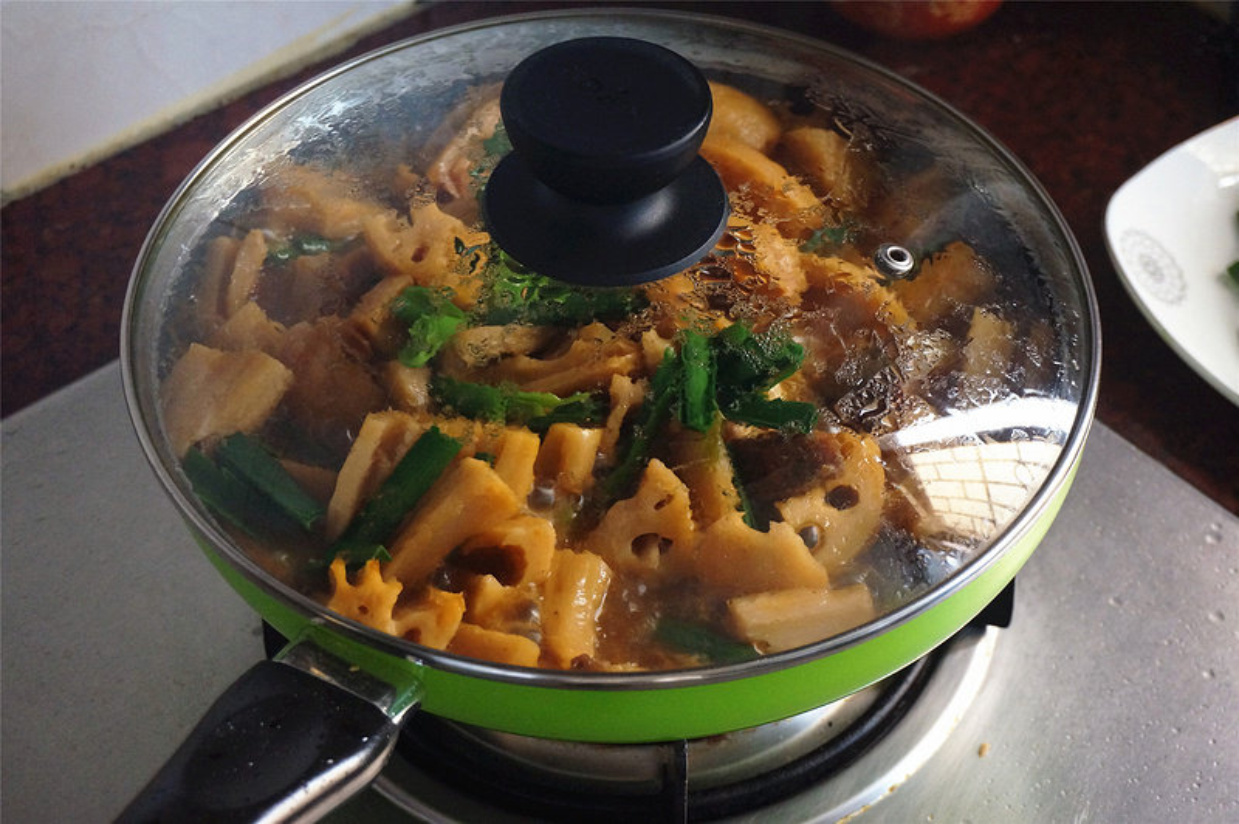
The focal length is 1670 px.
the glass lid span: 282 mm
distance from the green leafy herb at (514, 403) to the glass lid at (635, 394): 35 mm
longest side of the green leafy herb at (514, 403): 49 mm
